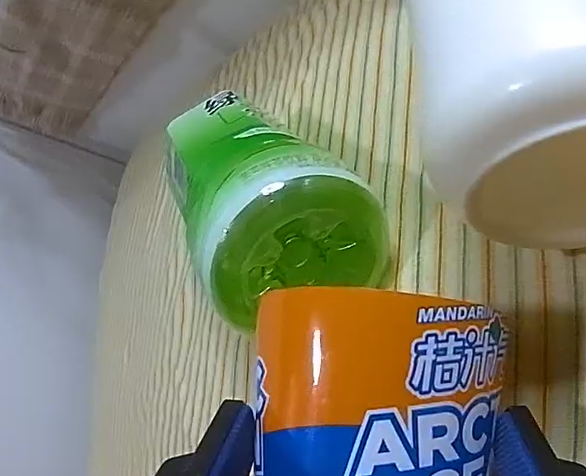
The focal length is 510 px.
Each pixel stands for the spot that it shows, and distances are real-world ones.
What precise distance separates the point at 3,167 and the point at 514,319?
0.523m

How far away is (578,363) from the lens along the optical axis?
0.117 metres

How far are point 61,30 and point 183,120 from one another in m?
0.218

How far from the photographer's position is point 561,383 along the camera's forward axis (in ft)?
0.390

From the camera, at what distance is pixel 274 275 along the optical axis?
0.536 ft

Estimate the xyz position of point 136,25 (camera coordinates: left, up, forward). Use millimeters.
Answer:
(125, 164, 362)

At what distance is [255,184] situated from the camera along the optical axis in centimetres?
15.3

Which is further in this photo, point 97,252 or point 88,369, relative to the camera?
point 97,252

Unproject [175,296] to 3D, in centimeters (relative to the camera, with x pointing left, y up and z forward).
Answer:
(7.5, -3.6, 31.9)

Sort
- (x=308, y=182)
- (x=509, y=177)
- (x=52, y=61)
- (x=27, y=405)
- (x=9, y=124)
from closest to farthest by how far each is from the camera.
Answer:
(x=509, y=177), (x=308, y=182), (x=52, y=61), (x=27, y=405), (x=9, y=124)

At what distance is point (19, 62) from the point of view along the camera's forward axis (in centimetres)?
40.0

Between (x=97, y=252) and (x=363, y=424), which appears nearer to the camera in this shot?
(x=363, y=424)

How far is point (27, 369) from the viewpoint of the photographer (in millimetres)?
453

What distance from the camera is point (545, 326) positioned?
5.04 inches

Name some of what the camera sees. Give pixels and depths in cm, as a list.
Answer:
- white cup [548,55]: 7.6 cm

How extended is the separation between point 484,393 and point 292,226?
0.079 m

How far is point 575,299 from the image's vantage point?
0.123m

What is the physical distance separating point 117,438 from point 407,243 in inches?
11.12
